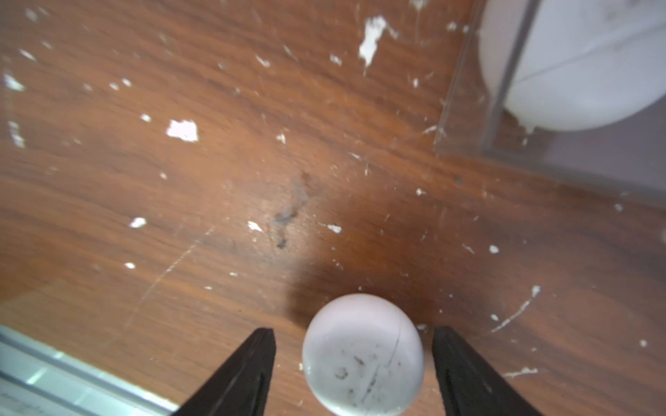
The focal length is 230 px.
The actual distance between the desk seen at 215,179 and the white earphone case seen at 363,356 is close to 9.1 centimetres.
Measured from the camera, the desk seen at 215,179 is 10.3 centimetres away.
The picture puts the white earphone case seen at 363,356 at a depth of 8.5 centimetres.
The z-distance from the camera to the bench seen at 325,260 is 10.4 centimetres.
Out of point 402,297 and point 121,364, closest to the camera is point 402,297.
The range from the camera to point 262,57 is 9.2 centimetres.
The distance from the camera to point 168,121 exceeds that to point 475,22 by 2.0 centimetres.
